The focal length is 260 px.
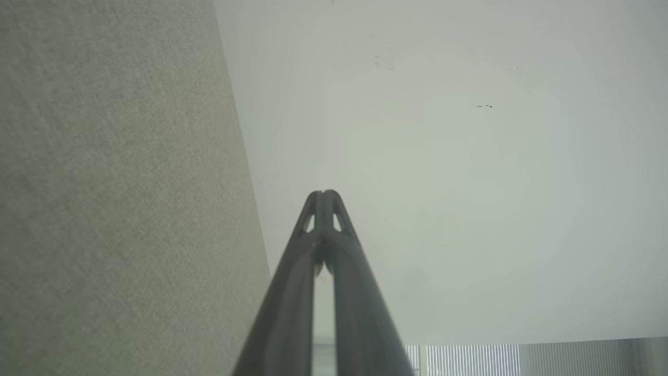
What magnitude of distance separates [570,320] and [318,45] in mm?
1250

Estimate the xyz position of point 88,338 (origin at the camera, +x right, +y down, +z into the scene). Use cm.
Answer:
(-14.4, 9.5, 14.3)

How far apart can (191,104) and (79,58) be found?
0.113 metres

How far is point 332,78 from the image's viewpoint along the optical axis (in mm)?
542

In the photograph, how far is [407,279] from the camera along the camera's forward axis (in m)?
0.923

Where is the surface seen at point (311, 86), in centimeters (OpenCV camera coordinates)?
(-4.2, -20.1, 55.2)

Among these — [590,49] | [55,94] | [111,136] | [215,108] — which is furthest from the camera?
[590,49]

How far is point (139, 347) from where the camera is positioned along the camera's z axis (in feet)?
0.592

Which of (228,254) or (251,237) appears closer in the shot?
(228,254)

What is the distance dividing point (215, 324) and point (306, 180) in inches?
17.04

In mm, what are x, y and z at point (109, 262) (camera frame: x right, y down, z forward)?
(-140, 53, 157)

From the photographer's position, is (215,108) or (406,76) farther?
(406,76)

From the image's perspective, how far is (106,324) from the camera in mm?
154

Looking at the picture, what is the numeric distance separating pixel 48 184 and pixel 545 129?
83.1 cm

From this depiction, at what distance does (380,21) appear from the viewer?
485 millimetres

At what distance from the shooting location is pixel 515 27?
48.4 centimetres

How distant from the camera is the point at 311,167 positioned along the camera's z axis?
66.6 centimetres

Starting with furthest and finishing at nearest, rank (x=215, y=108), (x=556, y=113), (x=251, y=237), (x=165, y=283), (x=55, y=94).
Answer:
(x=556, y=113)
(x=251, y=237)
(x=215, y=108)
(x=165, y=283)
(x=55, y=94)

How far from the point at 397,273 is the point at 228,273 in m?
0.714

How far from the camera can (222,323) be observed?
31.0cm

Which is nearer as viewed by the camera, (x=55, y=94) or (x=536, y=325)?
(x=55, y=94)

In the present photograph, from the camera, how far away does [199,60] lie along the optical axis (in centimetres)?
26.4

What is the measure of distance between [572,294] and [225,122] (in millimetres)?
1265
